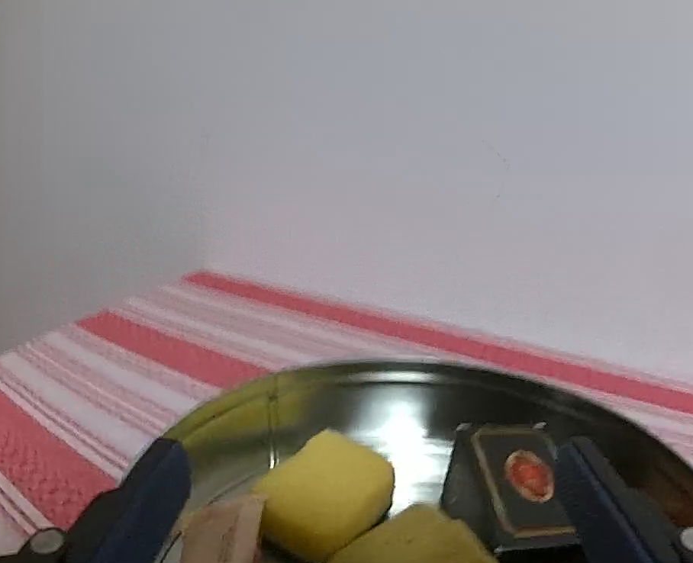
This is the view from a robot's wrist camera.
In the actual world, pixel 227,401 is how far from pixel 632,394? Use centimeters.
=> Measured in 3D, the distance from pixel 227,401 to pixel 632,394 is 38.6 cm.
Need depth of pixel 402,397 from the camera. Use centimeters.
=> Measured from the camera, pixel 402,397 is 27.7 cm away.
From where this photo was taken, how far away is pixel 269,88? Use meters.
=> Pixel 269,88 is at a depth of 0.557 m.
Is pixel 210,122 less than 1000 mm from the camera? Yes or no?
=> Yes.
